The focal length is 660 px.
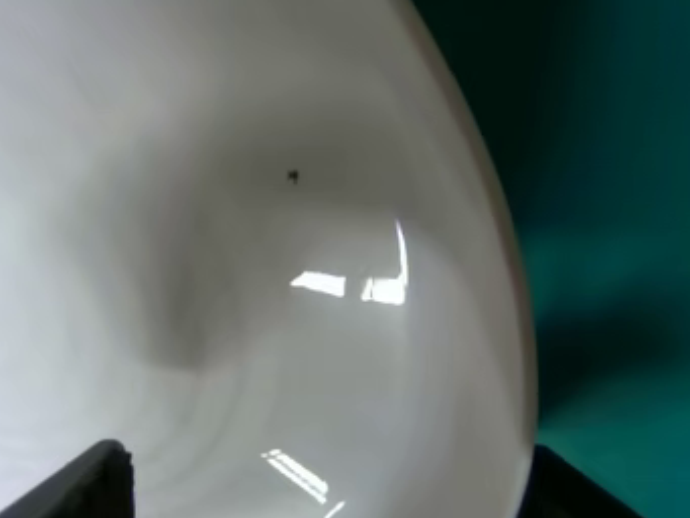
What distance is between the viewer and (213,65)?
78mm

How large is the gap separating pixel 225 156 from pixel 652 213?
0.056m

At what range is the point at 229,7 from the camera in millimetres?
74

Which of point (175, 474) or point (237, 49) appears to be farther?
point (175, 474)

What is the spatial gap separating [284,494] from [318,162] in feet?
0.206

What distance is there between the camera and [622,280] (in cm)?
9.1

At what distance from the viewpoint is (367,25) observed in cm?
7.2

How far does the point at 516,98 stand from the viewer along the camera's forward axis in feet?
0.266

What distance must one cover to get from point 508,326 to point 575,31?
35 millimetres

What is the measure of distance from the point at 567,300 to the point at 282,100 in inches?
1.94

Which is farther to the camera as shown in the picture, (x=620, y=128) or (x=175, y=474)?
(x=175, y=474)

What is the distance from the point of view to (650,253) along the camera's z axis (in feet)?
0.292

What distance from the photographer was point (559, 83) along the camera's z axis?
0.079 m

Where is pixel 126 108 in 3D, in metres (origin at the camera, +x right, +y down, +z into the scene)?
(-0.028, -0.019, 0.083)

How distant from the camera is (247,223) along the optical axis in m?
0.088

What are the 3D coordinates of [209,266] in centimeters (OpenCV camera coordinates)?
(-1.9, 0.1, 9.3)

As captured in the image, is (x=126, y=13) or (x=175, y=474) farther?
(x=175, y=474)

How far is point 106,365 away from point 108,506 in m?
0.027

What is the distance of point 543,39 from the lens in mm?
77

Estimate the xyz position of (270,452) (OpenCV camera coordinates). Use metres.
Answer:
(-0.013, 0.032, 0.110)
